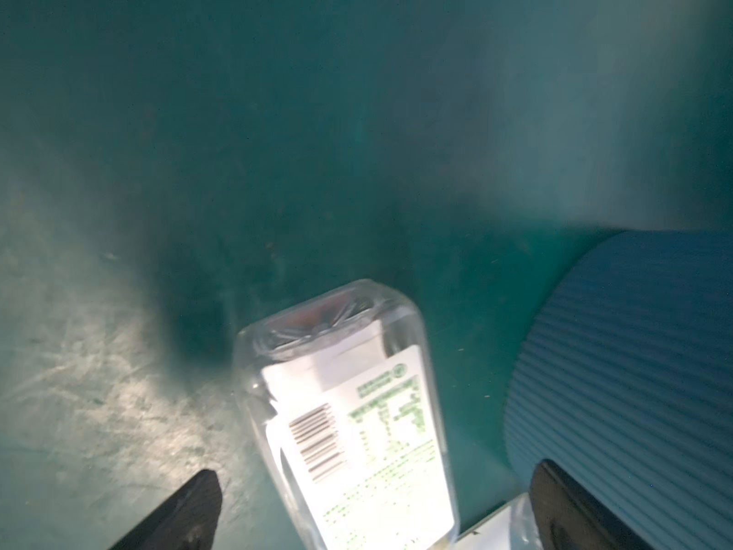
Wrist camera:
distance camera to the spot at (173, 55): 9.8 cm
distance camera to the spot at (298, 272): 12.5 cm
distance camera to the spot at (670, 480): 11.1 cm
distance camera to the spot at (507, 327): 17.9 cm
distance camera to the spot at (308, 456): 9.6 cm
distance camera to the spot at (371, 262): 13.6 cm
